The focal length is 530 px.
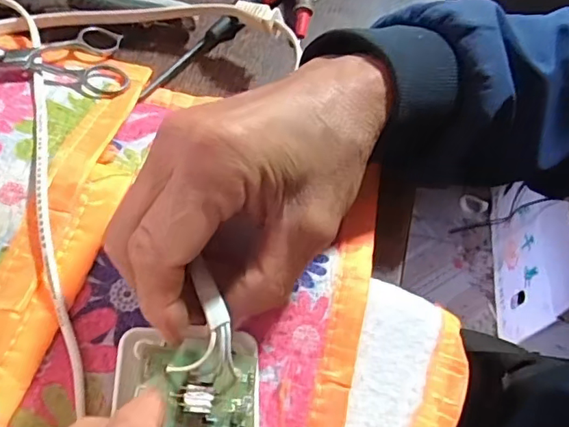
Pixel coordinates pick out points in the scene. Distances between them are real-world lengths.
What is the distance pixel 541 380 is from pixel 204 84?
42.4 cm

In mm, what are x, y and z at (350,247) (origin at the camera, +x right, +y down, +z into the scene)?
(33, 17, 273)

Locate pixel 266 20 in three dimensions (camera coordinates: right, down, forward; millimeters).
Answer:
(-11, -117, 320)

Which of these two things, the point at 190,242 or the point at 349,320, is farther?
the point at 349,320

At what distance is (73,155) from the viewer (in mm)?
266

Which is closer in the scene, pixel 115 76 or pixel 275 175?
pixel 275 175

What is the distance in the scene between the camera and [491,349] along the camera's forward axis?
0.558 meters

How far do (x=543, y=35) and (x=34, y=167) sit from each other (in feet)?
0.927

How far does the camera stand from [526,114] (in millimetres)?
308

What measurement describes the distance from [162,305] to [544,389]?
1.439 ft

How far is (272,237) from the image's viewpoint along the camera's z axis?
21.1cm

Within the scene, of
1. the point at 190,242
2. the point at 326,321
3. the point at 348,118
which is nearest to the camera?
the point at 190,242

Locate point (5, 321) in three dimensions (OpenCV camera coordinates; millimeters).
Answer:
(-122, 47, 224)

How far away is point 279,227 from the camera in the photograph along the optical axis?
0.690 feet

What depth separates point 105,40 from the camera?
0.332 m

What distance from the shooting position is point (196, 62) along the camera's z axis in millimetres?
341

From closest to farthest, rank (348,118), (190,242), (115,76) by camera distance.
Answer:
(190,242)
(348,118)
(115,76)

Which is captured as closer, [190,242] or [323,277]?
[190,242]

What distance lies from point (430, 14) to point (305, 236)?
0.458 feet

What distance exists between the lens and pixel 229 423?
0.213 metres

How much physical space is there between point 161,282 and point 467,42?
0.182 metres

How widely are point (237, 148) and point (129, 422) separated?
98mm

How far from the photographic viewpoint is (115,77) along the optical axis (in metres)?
0.318
